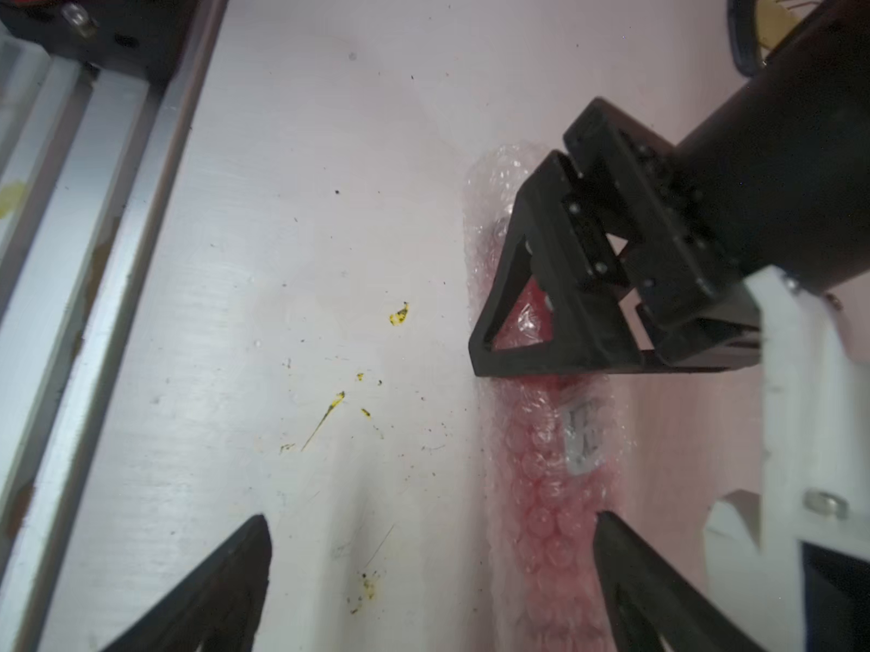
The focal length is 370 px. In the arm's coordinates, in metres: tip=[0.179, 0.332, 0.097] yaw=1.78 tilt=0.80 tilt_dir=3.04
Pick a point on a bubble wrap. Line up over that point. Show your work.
Bubble wrap: at (553, 449)
Going straight down, the gripper lands at: (387, 493)
Gap right in the image ≈ 0.055 m
Gap up in the image ≈ 0.020 m
Image right, in the arm's axes = (cos(yaw), sin(yaw)) = (cos(1.78), sin(1.78)) = (-0.208, 0.978)
Image up, in the arm's axes = (-sin(yaw), cos(yaw)) = (-0.978, -0.208)
Move = gap right × image right + gap up × image up = 0.055 × (-0.208, 0.978) + 0.020 × (-0.978, -0.208) = (-0.031, 0.050) m
New position = tip + move = (0.179, 0.332) + (-0.031, 0.050) = (0.148, 0.382) m
Distance to move = √((-0.031)² + 0.050²) = 0.059 m
Already lined up (within 0.02 m)? 0.059 ≥ 0.02, so no
